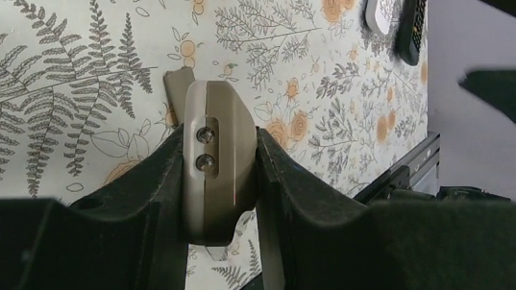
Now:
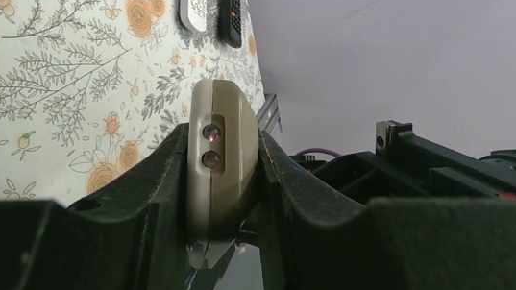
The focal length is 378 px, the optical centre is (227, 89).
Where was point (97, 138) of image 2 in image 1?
[278, 95]
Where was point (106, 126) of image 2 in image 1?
[287, 88]
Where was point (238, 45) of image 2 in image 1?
[415, 63]
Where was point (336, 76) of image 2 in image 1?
out of view
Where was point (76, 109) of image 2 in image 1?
[269, 62]
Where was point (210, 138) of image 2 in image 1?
moved
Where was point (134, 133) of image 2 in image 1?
[307, 106]
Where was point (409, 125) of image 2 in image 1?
out of view
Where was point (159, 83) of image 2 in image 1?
[336, 70]
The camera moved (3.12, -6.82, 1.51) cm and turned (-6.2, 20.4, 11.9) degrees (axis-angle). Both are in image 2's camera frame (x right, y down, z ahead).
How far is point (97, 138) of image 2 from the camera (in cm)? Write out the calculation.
In image 1: (278, 95)
Lens distortion: small
Without the rotation = (278, 95) rotated by (6.2, -20.4, -11.9) degrees = (138, 57)
Disparity in y = 57 - 138 = -81 px
Pixels from centre = 57 - 89 = -32 px
Depth = (focal length × move down - pixels from centre × move ahead) / disparity = (378 × (-6.82) - (-32) × 1.51) / (-81) = (-2577.96 - (-48.32)) / (-81) = -2529.64 / (-81) = 31.2 cm
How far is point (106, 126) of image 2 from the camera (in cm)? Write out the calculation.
In image 1: (287, 88)
Lens distortion: small
Without the rotation = (287, 88) rotated by (6.2, -20.4, -11.9) degrees = (146, 48)
Disparity in y = 48 - 126 = -78 px
Pixels from centre = 48 - 89 = -41 px
Depth = (focal length × move down - pixels from centre × move ahead) / disparity = (378 × (-6.82) - (-41) × 1.51) / (-78) = (-2577.96 - (-61.91)) / (-78) = -2516.05 / (-78) = 32.3 cm
